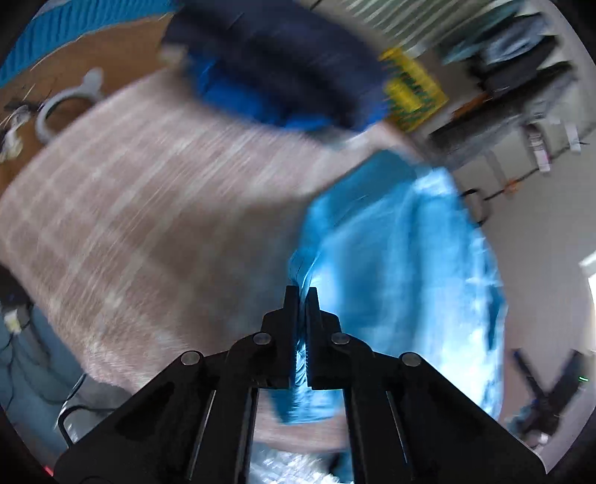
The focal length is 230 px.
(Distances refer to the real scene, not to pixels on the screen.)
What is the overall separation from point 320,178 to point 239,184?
0.361 ft

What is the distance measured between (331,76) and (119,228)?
0.823 ft

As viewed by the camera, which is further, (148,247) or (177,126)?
(177,126)

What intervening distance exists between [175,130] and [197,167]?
60 millimetres

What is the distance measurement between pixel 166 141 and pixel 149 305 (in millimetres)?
162

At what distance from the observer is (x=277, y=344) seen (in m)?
0.074

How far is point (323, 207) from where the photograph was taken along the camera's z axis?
9.67 inches

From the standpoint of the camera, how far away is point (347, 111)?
0.724ft

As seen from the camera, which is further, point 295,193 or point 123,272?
point 295,193

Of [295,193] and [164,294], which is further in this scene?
[295,193]

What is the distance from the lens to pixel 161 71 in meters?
0.226

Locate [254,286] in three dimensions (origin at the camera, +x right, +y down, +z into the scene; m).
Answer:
(-0.036, 0.040, 0.180)

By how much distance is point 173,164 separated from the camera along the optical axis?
0.614 feet

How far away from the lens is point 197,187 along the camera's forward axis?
19.1cm

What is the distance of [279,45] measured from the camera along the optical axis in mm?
174

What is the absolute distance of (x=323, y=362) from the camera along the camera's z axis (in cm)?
6.7

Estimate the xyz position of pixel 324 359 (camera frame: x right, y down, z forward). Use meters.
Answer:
(0.008, 0.041, 0.068)

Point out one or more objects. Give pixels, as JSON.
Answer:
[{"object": "blue garment", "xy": [395, 268]}]
